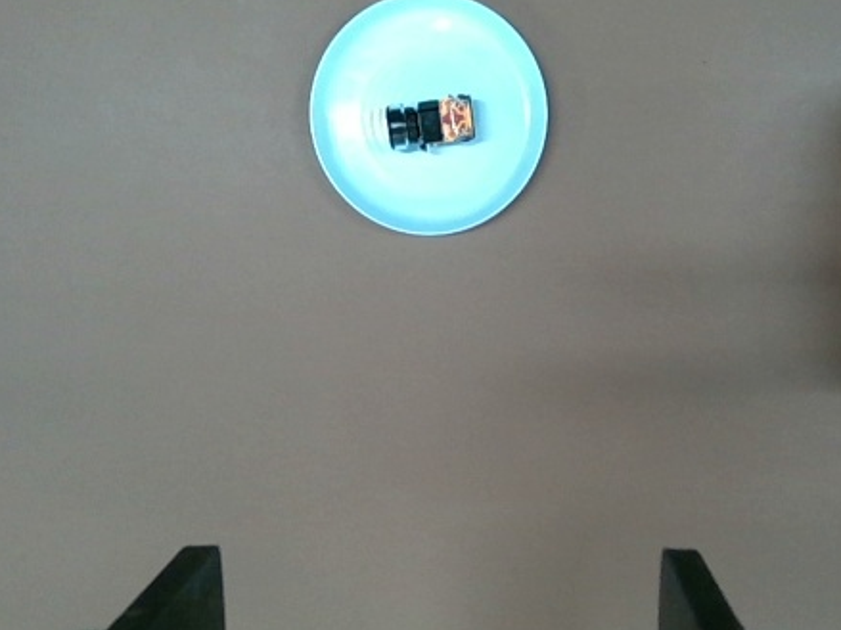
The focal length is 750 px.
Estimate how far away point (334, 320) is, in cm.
62.8
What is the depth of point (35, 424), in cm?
64.4
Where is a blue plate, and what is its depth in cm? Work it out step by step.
Location: (416, 46)
Edge pixels: (311, 113), (546, 113)
Span in pixels = 546 - 311 = 235 px
True span: about 18.5 cm
Depth = focal length * true span / span in pixels = 750 * 18.5 / 235 = 59.0 cm
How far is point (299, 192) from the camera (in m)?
0.610
